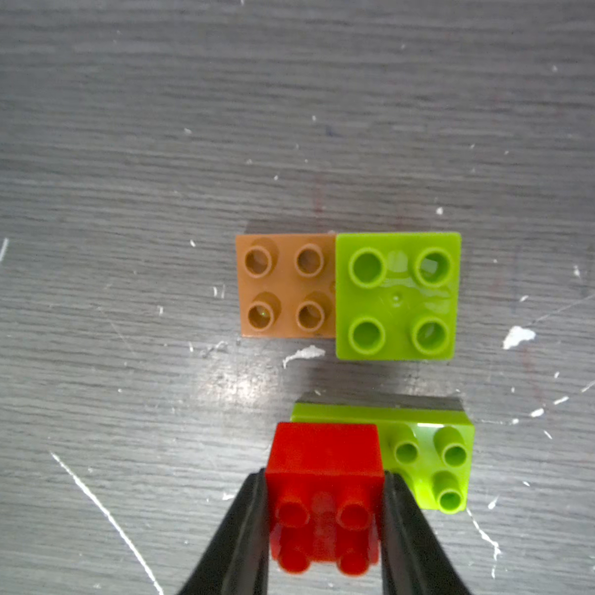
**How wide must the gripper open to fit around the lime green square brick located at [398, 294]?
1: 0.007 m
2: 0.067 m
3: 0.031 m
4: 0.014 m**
3

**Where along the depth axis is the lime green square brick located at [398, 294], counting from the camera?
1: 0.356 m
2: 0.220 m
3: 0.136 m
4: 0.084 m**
4

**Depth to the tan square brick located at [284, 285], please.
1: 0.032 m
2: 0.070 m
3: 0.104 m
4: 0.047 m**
3

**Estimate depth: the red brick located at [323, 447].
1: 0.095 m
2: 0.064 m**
1

